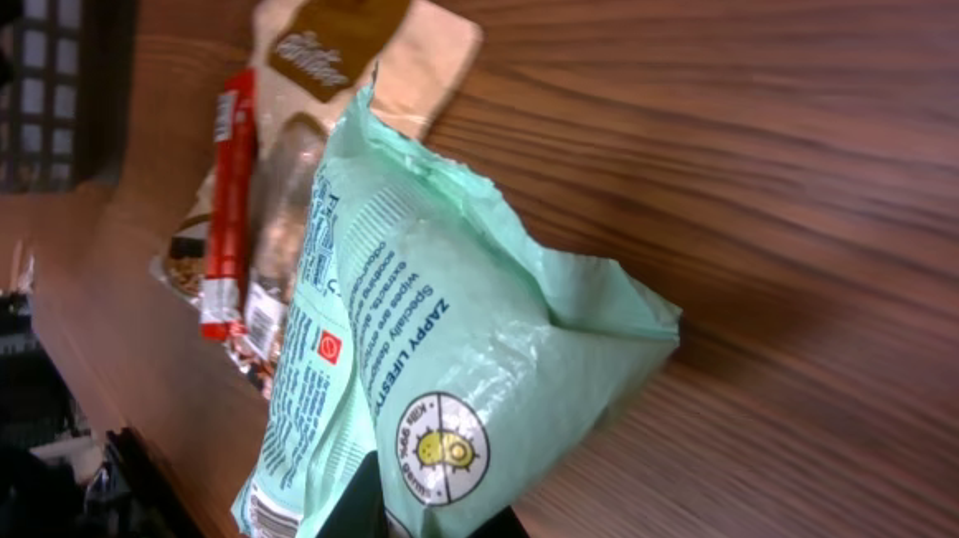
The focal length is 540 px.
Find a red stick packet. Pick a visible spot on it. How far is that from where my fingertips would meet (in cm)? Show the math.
Where the fingertips would meet: at (430, 481), depth: about 9.5 cm
Red stick packet: at (235, 122), depth: about 31.1 cm
Ahead = object depth - fingertip depth = 31.1 - 9.5 = 21.6 cm
Right of the fingertips: about -11.4 cm
Down from the fingertips: about -12.9 cm
Straight-line distance = sqrt(ahead^2 + right^2 + down^2) = sqrt(21.6^2 + (-11.4)^2 + (-12.9)^2) = 27.6 cm
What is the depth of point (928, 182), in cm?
13.2
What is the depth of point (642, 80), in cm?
17.8
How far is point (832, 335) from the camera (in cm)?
14.6
